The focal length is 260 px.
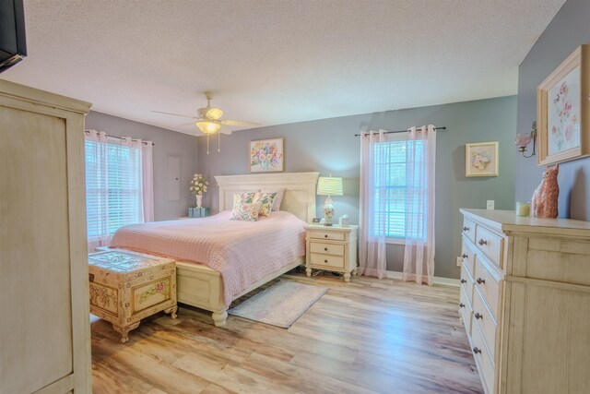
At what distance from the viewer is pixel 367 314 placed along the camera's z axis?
102 inches

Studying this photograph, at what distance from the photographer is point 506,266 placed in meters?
1.13

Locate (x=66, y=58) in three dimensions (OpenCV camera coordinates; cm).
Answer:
(-195, -118, 224)

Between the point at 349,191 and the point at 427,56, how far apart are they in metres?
2.08

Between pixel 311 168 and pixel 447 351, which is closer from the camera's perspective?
pixel 447 351

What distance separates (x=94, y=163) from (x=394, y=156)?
4.20 m

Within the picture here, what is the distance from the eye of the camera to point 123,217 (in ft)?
13.6

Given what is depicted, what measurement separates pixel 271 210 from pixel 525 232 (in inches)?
129

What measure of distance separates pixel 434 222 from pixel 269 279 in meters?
2.24

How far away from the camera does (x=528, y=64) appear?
2.15m

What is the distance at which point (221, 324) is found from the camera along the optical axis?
2344 mm

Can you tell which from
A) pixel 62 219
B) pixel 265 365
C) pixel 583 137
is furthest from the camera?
pixel 265 365

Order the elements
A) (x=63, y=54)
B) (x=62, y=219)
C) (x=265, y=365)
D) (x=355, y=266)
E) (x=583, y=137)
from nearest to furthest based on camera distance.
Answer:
(x=62, y=219) < (x=583, y=137) < (x=265, y=365) < (x=63, y=54) < (x=355, y=266)

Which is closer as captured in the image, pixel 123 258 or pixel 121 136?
pixel 123 258

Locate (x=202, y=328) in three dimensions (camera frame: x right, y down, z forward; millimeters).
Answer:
(-819, 1165, 2314)

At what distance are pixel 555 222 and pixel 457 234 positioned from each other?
2.34m

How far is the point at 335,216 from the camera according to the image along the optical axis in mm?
4094

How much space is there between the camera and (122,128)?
13.3ft

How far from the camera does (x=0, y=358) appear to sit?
0.57 meters

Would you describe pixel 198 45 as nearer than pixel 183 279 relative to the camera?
Yes

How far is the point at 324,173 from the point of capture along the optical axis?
4.12m

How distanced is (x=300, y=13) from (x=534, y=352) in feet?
7.05

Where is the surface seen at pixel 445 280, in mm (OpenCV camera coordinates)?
(1958, 1078, 3400)
